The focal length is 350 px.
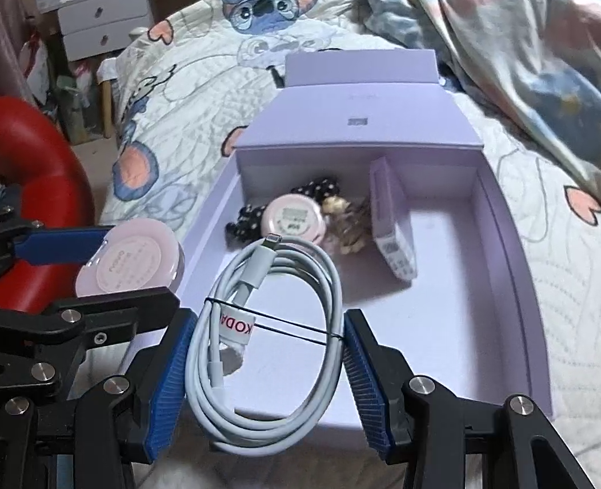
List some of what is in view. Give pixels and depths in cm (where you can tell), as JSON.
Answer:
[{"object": "coiled white cable", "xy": [270, 335]}, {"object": "slim lilac carton", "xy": [390, 227], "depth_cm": 21.9}, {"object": "small pink jar", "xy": [294, 221], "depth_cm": 26.6}, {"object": "rumpled duvet", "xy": [591, 32]}]

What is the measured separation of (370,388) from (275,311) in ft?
0.545

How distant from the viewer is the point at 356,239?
26.5 cm

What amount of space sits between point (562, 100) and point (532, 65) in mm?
80

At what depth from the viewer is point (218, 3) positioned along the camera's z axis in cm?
58.4

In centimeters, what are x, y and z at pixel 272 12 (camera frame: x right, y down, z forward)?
(-5.2, -51.3, 65.8)

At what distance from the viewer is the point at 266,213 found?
0.879 feet

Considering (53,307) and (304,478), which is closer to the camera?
(53,307)

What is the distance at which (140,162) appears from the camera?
0.361 meters

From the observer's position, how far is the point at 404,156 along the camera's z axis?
11.06 inches

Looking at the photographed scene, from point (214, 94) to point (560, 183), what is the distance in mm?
467

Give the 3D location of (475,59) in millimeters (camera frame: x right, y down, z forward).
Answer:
(272, -272, 434)

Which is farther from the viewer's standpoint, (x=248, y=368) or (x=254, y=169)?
(x=254, y=169)

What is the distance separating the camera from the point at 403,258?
0.228m

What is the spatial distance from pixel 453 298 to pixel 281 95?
1.097 ft

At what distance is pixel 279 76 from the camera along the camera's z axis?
1.623 feet

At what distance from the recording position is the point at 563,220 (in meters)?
0.268

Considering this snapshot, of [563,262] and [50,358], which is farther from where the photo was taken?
[563,262]
